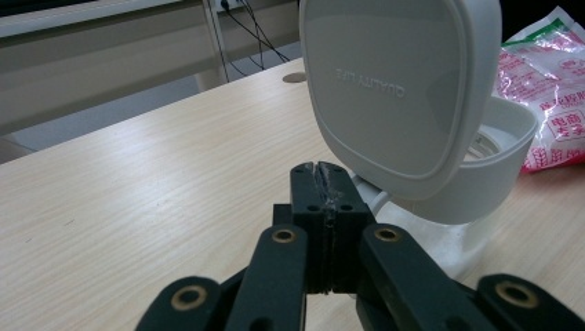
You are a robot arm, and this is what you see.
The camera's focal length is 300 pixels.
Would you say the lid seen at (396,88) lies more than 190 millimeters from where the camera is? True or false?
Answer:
false
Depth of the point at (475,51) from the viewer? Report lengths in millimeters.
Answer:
roughly 75 millimeters
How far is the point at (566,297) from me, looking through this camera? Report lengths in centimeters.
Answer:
roughly 17.8 centimeters
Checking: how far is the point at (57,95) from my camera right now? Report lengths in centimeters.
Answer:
roughly 136.7 centimeters
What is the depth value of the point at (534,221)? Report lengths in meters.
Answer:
roughly 0.224 meters
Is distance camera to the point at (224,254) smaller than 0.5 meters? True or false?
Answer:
true
